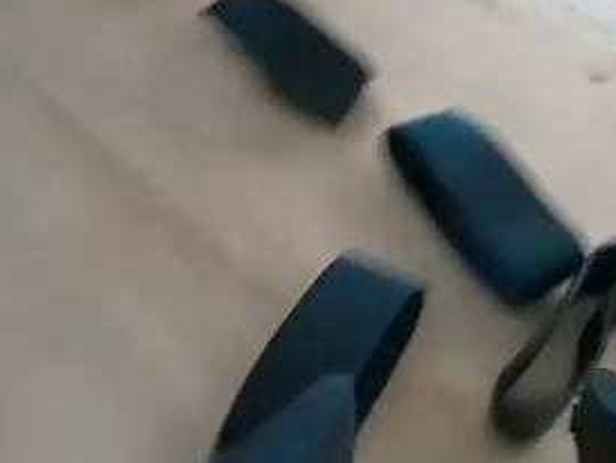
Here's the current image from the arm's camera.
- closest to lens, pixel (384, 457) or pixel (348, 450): pixel (348, 450)
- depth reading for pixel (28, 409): 6.5 in
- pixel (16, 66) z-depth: 9.1 in
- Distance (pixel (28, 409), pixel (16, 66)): 4.4 in
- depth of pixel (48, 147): 8.3 in
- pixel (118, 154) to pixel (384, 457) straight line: 4.3 in
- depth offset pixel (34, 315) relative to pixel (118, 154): -1.1 in
